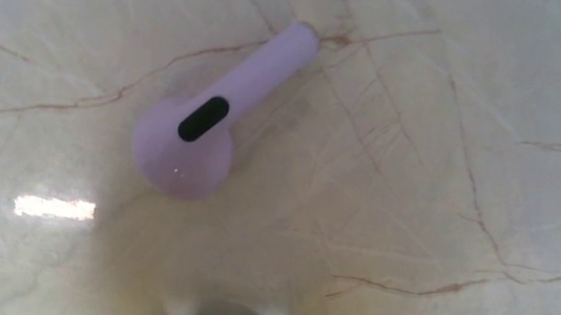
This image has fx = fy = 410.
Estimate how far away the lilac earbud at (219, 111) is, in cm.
5.9
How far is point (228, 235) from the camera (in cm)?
7.9
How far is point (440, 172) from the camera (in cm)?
7.1
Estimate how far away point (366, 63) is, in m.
0.064
